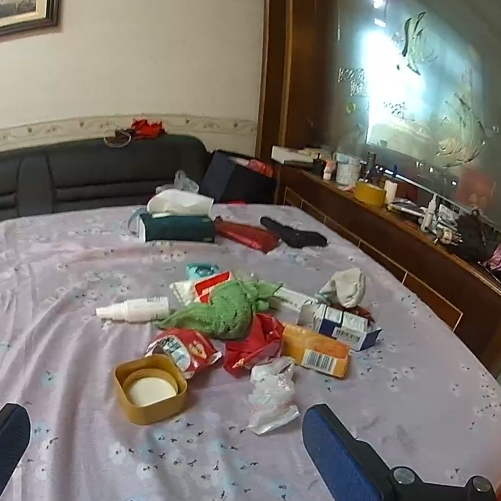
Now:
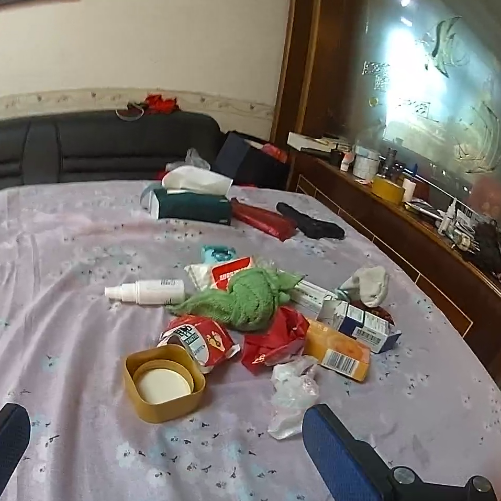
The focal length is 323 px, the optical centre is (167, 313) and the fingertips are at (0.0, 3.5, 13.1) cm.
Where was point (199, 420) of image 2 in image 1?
[184, 420]
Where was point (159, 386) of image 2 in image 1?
[146, 392]
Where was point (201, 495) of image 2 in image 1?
[188, 487]
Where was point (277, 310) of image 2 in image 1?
[255, 318]
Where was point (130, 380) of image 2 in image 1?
[120, 388]
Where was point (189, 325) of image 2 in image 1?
[171, 336]
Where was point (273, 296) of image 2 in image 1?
[250, 305]
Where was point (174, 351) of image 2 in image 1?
[159, 360]
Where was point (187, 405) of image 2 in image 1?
[172, 407]
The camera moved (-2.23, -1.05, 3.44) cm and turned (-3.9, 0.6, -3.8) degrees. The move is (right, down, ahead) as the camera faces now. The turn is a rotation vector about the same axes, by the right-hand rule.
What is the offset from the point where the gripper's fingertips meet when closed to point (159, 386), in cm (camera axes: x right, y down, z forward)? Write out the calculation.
Same point in image 1: (146, 392)
Lens distortion: small
Without the rotation = (146, 392) rotated by (3.9, -0.6, 3.8) degrees = (139, 367)
Disparity in x = 139 - 159 = -20 px
Pixels from centre = 139 - 167 = -28 px
Depth = (focal length * move right - pixels from centre * move ahead) / disparity = (323 * (-2.23) - (-28) * 3.44) / (-20) = (-720.29 - (-96.32)) / (-20) = -623.97 / (-20) = 31.2 cm
Right of the camera ~ -0.8 cm
Down from the camera ~ 7.3 cm
Offset = (right, down, depth) - fingertips = (-0.8, 7.3, 31.2) - (0.0, 3.5, 13.1) = (-0.8, 3.8, 18.1) cm
Is that point where the fingertips would close? no
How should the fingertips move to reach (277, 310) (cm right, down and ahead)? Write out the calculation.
Same point in image 1: (255, 318)
Lens distortion: too large to triangulate
Depth ~ 34.1 cm
Right of the camera ~ 12.1 cm
Down from the camera ~ -0.3 cm
Offset = (right, down, depth) - fingertips = (12.1, -0.3, 34.1) - (0.0, 3.5, 13.1) = (12.1, -3.8, 21.0) cm
Is that point where the fingertips would close? no
